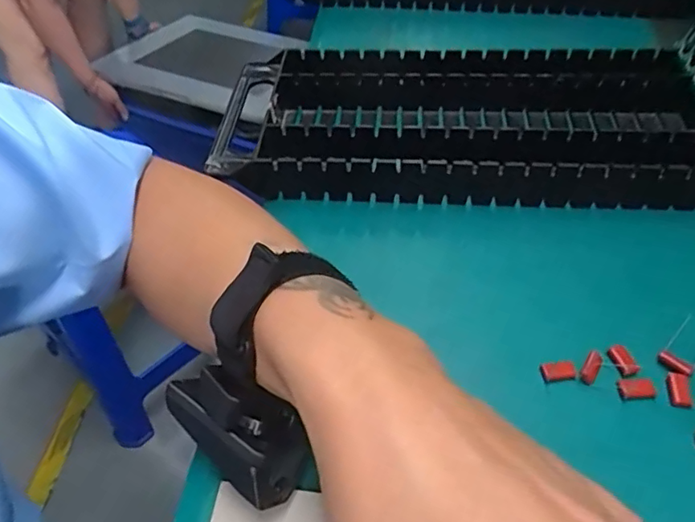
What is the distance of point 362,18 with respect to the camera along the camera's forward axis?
21.16 inches

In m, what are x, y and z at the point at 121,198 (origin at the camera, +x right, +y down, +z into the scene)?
(-0.119, -0.033, 0.293)

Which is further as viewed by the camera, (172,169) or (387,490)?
(172,169)

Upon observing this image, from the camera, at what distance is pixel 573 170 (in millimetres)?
339

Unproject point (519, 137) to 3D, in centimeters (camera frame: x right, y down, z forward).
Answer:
(11.1, -7.9, 36.7)

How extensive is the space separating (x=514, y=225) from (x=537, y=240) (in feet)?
0.062

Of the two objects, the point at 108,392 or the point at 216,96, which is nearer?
the point at 108,392

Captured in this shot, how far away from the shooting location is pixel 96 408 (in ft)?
3.698

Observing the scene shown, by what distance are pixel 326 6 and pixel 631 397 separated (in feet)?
1.470

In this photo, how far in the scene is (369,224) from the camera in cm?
37.2

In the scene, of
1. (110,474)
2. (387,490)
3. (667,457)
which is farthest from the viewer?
(110,474)

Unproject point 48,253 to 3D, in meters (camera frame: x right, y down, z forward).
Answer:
(-0.151, -0.004, 0.281)

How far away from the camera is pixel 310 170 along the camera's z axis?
14.16 inches

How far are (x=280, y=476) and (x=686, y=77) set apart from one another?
0.381 metres

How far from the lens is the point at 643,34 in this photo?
1.711 ft

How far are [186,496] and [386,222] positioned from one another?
204 mm

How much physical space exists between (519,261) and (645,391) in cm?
10.2

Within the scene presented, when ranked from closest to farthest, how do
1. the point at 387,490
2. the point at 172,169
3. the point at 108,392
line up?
the point at 387,490, the point at 172,169, the point at 108,392

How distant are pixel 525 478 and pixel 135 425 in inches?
38.77

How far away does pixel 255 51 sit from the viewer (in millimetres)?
1375

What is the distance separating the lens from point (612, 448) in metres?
0.269

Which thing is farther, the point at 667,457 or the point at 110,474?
the point at 110,474

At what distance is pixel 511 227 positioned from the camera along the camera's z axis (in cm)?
36.2
